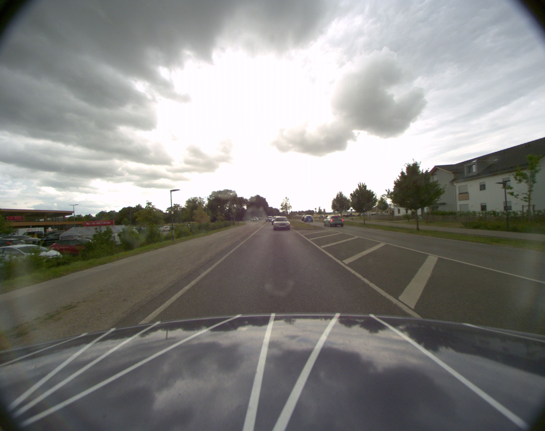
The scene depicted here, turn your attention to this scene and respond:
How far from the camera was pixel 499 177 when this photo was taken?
79.6 ft

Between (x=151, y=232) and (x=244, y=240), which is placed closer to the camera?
(x=244, y=240)

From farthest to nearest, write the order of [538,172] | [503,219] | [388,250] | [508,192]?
1. [508,192]
2. [503,219]
3. [538,172]
4. [388,250]

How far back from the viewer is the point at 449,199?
31.6 meters

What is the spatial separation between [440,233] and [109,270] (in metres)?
23.9

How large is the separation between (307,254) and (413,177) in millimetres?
17562

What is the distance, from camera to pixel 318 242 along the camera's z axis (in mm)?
11431

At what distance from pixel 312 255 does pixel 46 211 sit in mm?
90362

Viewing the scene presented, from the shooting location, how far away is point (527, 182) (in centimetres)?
2174

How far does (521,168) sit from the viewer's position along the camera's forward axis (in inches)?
856

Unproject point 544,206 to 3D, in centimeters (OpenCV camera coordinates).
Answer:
(3060, -121, 2166)

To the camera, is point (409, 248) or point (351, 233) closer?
point (409, 248)

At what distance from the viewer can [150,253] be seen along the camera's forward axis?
35.6 ft

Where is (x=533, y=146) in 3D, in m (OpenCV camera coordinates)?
(32.26, -8.80, 23.77)

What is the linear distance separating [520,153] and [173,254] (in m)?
40.5

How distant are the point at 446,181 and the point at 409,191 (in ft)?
68.6

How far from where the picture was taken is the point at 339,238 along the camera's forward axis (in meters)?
13.0

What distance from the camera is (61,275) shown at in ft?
22.2

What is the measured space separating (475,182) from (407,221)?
9.81 metres

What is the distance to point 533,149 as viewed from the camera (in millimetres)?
23160

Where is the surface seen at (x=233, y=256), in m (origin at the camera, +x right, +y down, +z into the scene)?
(-1.68, 1.61, 8.08)

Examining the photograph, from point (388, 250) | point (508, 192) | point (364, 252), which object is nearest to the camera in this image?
point (364, 252)
